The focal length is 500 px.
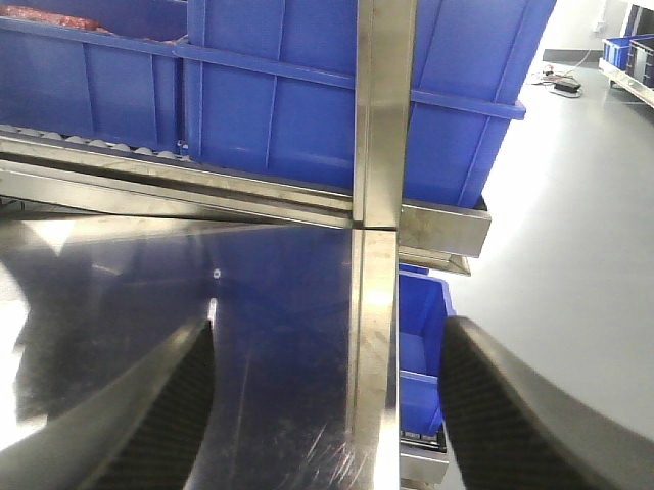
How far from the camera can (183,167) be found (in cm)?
71.9

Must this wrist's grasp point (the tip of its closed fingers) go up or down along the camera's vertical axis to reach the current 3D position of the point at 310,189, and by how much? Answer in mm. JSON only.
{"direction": "up", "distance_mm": 86}

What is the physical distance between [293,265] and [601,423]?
1.758 feet

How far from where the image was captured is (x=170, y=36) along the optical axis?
3.423 feet

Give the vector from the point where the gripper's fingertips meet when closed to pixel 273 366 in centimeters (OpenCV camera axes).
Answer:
(-4.8, 9.7, 34.4)

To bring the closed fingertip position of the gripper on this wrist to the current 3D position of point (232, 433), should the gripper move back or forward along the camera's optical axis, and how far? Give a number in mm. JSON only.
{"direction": "forward", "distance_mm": 283}

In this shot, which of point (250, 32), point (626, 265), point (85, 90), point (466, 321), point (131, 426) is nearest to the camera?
point (131, 426)

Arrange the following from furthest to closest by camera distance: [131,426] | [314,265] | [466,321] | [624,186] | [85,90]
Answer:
[624,186] → [85,90] → [314,265] → [466,321] → [131,426]

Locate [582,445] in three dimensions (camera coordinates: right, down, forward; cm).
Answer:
(3.5, 2.9, 6.9)

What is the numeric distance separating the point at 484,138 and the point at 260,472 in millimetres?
529

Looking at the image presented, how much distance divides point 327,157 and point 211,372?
25.30 inches

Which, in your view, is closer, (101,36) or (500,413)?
(500,413)

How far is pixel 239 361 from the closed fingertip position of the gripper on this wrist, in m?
0.371

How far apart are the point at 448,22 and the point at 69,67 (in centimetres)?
54.2

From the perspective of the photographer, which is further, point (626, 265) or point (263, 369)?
point (626, 265)

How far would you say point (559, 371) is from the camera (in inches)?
64.27

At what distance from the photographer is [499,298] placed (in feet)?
6.359

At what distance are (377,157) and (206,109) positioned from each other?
26.6 centimetres

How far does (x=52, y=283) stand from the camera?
0.569 metres

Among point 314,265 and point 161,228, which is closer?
point 314,265

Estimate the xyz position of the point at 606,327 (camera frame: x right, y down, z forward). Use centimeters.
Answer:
(98.9, 34.9, 180.5)

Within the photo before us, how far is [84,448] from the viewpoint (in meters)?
0.068

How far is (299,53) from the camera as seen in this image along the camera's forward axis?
0.672 metres

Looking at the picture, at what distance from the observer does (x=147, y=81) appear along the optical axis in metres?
0.751

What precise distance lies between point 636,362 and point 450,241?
4.275 ft

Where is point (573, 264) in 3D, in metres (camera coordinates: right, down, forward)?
(1.029, 0.151, 2.123)

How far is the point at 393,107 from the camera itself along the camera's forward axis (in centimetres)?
59.6
